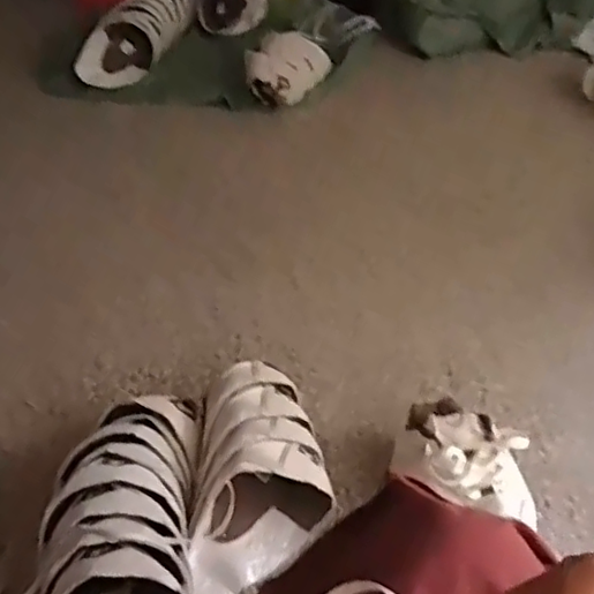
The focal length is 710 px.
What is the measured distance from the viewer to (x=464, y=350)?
1.067 meters

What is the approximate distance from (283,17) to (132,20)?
0.371 m

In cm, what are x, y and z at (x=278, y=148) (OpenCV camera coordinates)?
(-3.9, -31.3, 149.7)

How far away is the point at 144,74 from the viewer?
1629 millimetres

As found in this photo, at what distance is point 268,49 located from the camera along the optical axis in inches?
61.90

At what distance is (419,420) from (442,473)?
85 millimetres

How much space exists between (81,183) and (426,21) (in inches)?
33.44

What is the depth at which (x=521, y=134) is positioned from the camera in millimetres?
1497

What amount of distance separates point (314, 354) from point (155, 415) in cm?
31.8

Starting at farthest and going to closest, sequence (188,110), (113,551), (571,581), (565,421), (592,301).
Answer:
(188,110) → (592,301) → (565,421) → (113,551) → (571,581)

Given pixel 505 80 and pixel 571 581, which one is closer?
pixel 571 581

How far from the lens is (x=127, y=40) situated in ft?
5.400

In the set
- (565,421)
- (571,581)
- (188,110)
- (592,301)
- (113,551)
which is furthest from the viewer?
(188,110)

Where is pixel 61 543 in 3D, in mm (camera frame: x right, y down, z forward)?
(-240, 252, 705)

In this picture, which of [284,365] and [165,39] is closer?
[284,365]

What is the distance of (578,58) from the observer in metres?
1.643

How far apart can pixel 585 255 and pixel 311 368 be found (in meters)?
0.523

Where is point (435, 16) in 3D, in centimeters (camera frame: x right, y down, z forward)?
(31.0, -62.8, 161.1)

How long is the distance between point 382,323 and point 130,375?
397 millimetres

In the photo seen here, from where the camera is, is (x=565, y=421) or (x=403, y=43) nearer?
(x=565, y=421)

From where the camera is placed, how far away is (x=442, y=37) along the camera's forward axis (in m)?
1.631

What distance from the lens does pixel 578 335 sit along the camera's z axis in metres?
1.080

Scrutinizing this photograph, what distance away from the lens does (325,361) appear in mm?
1082
